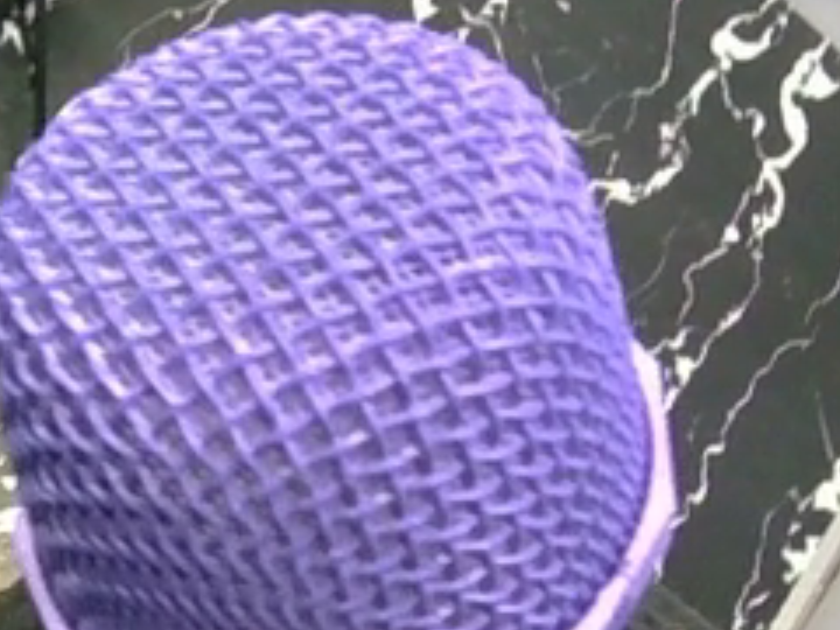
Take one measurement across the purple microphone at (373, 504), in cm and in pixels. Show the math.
True size ~ 5.2 cm
Edges: (18, 559), (669, 460)
Size in pixels = sqrt((669 - 18)**2 + (559 - 460)**2) = 658 px
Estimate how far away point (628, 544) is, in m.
0.107
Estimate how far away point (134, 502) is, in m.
0.097
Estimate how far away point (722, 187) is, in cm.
61.1
